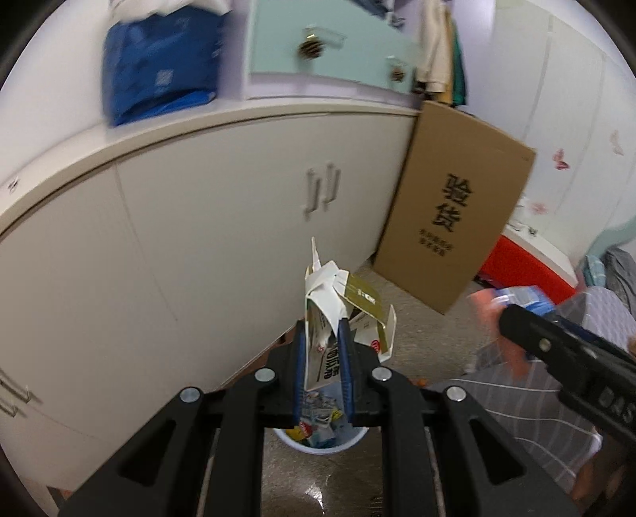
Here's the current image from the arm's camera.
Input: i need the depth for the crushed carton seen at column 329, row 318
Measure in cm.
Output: I'd estimate 11.5 cm.
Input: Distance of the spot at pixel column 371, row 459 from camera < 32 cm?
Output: nope
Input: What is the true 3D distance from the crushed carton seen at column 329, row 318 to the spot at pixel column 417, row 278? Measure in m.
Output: About 1.039 m.
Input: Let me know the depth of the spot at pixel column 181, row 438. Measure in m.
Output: Roughly 0.043 m from the viewpoint.
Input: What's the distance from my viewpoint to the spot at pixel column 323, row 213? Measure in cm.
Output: Approximately 60.3 cm.
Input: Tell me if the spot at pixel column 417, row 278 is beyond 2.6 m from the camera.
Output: nope
